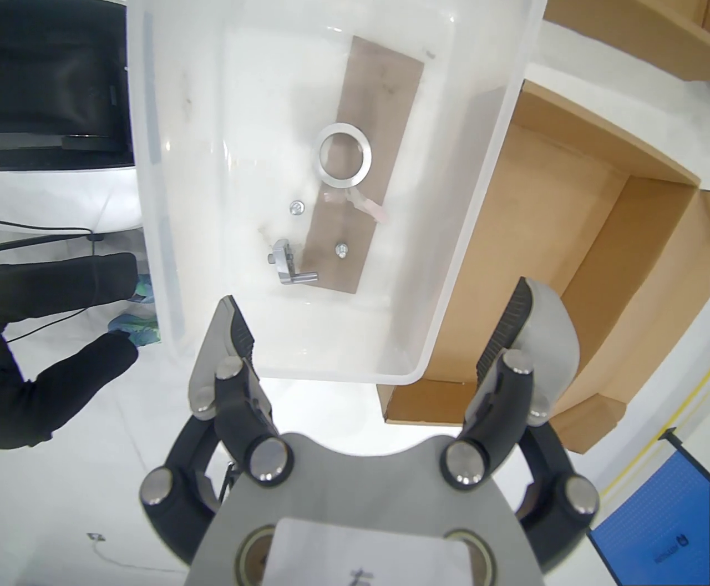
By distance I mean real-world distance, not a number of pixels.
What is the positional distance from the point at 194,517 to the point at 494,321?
0.338 meters

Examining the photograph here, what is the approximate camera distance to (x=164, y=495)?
0.061 meters

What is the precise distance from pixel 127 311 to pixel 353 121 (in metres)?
1.227

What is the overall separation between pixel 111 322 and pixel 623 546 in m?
4.313

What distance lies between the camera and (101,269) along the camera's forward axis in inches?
26.00

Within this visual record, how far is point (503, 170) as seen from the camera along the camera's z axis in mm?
248

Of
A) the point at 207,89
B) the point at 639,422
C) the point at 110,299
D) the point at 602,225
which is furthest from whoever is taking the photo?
the point at 639,422

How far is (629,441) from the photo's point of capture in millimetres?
2123

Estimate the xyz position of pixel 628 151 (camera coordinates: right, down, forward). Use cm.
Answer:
(21.2, -10.4, 20.4)

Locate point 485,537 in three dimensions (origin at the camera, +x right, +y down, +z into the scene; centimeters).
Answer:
(2.3, 4.9, 4.8)

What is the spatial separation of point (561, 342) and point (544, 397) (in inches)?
0.72

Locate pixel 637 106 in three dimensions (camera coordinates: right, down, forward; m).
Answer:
(0.268, -0.171, 0.243)

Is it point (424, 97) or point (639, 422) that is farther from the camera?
point (639, 422)

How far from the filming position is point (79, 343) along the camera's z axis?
39.45 inches

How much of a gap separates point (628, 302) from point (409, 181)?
255 millimetres

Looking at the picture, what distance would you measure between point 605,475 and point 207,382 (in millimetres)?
3718

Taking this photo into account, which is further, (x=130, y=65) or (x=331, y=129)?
(x=331, y=129)

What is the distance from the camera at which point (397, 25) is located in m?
0.195

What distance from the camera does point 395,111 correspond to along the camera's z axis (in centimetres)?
22.1

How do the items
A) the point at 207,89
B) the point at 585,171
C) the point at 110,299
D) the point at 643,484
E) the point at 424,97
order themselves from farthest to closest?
the point at 643,484 → the point at 110,299 → the point at 585,171 → the point at 424,97 → the point at 207,89

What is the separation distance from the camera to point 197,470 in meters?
0.073

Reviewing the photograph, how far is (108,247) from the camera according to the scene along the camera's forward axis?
2.731ft

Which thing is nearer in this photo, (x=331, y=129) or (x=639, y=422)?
(x=331, y=129)
